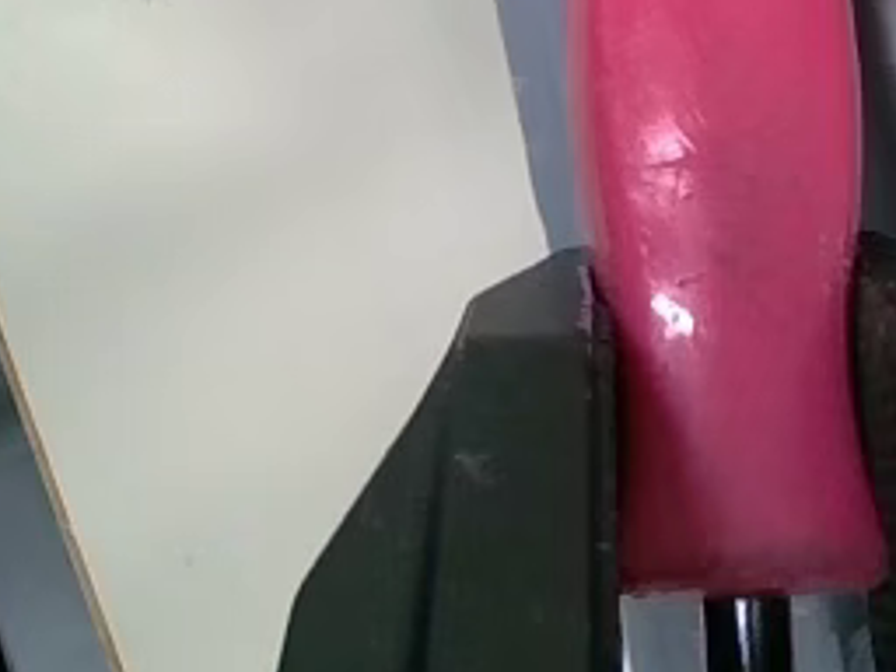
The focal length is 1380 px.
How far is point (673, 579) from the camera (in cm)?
8.4
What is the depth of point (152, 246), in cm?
15.9
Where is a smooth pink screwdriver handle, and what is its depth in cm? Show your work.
Position in the image: (715, 71)
Endpoints: (572, 42), (852, 26)
Apparent size = √((852 − 572)² + (42 − 26)²) = 280 px
Real size ≈ 2.0 cm
Distance = focal length × real size ÷ apparent size = 1380 × 2.0 ÷ 280 = 9.9 cm
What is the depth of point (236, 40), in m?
0.154
